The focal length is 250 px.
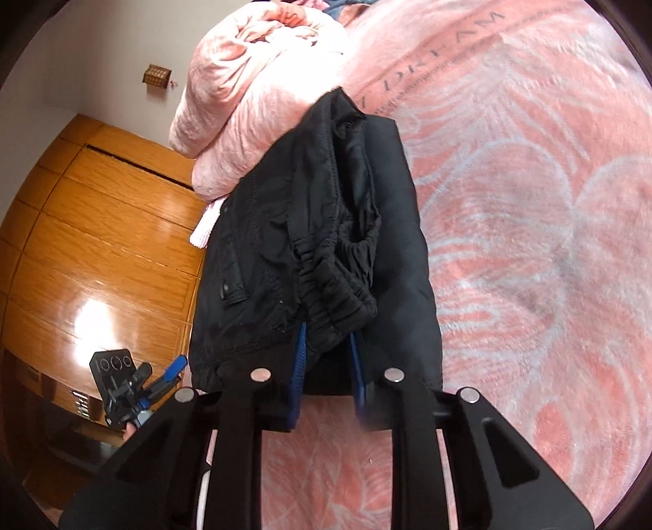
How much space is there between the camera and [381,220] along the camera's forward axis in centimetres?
11.9

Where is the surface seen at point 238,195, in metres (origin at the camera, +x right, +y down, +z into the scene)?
(-0.082, -0.067, 0.212)

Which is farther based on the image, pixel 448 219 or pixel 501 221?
pixel 448 219

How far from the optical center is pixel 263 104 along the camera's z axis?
1.518 feet

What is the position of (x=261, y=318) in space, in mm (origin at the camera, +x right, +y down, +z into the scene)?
(-44, 33, 160)

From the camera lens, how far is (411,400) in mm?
63

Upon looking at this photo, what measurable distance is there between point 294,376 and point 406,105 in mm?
261

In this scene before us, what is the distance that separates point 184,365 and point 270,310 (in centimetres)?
26.3

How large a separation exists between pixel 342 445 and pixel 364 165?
0.183 meters

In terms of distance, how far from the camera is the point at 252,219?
0.571ft

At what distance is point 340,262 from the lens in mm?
104

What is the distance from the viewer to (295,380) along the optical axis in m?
0.077

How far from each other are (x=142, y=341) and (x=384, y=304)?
6.518 feet

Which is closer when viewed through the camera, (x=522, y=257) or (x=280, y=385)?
(x=280, y=385)

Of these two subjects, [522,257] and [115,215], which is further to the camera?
[115,215]

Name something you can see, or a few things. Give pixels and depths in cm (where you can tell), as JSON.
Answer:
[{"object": "wooden wardrobe", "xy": [90, 228]}, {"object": "pants", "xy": [326, 228], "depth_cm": 11.0}, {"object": "rolled pink quilt", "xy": [253, 98], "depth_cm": 47.0}]

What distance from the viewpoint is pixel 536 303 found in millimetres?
85

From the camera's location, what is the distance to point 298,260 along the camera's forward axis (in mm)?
121
